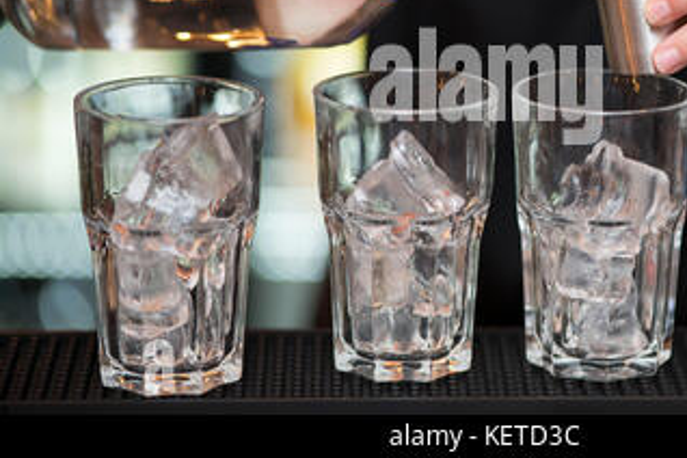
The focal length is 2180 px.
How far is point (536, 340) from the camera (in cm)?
102.3
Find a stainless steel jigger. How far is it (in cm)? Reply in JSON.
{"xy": [631, 16], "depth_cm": 98.5}
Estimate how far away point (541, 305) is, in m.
1.013
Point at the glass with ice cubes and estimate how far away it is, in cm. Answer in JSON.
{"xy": [169, 225], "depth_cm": 96.8}
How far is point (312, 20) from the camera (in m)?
1.087
